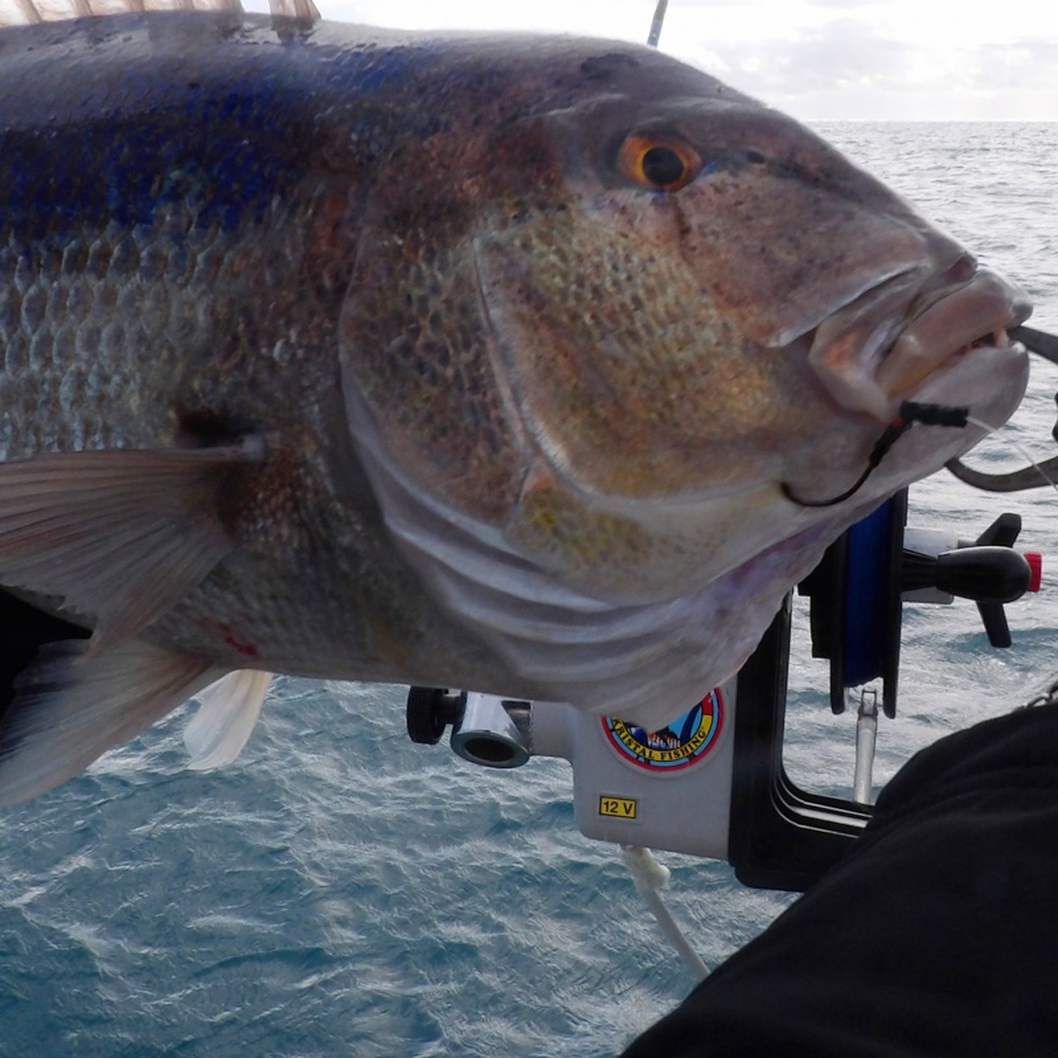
Q: For this image, determine the depth of the electric fishing reel. Report lengths in cm. Tell me briefly.
A: Maybe 61 cm.
